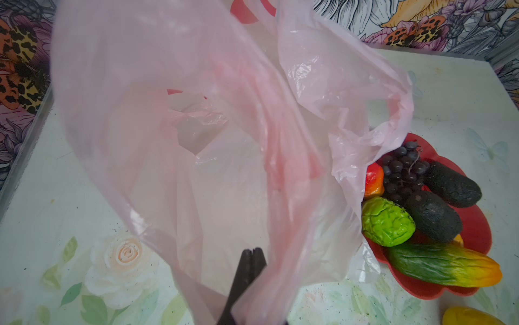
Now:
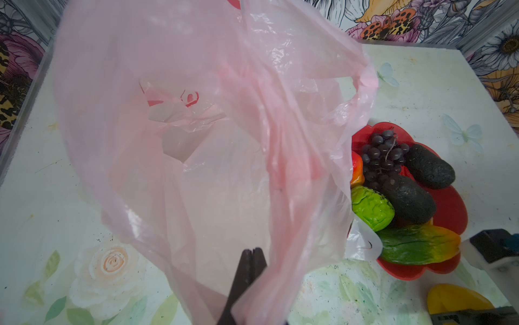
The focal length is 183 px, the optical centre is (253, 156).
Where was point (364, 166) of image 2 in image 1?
[384, 178]
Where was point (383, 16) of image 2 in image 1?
[411, 22]
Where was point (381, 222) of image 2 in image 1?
[401, 236]
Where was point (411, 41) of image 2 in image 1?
[437, 49]
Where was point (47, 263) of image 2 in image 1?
[65, 249]
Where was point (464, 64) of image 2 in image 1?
[493, 77]
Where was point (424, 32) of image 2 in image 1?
[452, 40]
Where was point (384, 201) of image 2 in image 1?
[405, 214]
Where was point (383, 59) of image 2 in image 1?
[407, 67]
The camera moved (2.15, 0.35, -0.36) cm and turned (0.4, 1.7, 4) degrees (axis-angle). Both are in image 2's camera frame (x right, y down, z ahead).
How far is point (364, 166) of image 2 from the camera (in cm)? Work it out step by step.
Match in image 1: (384, 178)
Lens distortion: small
Without the rotation = (384, 178) rotated by (-0.4, -1.7, -4) degrees = (377, 170)
Disparity in x = 377 - 364 = 13 px
Pixels from centre = 377 - 253 = 124 px
Depth = (focal length * move right - pixels from centre * move ahead) / disparity = (183 * 2.15 - 124 * (-0.36)) / 13 = (393.45 - (-44.64)) / 13 = 438.09 / 13 = 33.7 cm
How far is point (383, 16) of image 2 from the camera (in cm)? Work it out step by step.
Match in image 1: (411, 22)
Lens distortion: small, but non-square pixels can throw off triangulation
Depth by eye: about 51.2 cm
